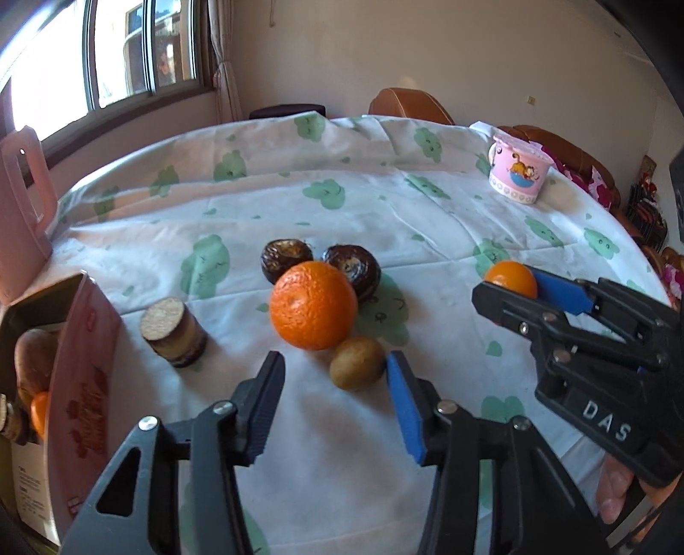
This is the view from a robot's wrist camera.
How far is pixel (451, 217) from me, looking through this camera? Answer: 0.236 meters
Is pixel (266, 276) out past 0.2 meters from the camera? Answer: nope
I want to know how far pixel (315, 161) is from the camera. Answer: 0.302 meters
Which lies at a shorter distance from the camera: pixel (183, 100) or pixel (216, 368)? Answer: pixel (216, 368)
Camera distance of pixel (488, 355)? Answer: 0.140 meters
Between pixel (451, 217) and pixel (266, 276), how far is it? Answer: 0.187 meters
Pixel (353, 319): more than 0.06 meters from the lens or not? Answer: yep
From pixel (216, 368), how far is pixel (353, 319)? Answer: 0.081 meters
